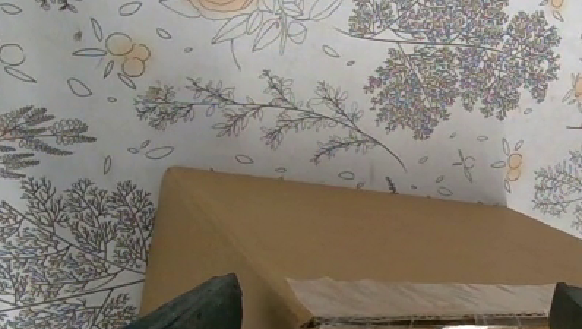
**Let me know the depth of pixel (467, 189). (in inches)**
In camera coordinates, pixel (467, 189) has a depth of 13.3 in.

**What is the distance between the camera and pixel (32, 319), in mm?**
Relative to the camera, pixel (32, 319) sits at a depth of 276 mm.

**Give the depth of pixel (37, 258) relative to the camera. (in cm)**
Relative to the camera, pixel (37, 258) sits at a depth of 27.2 cm.

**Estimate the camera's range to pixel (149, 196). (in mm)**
Relative to the camera, pixel (149, 196) sits at a depth of 281 mm.

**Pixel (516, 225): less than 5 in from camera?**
No

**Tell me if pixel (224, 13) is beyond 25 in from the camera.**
No

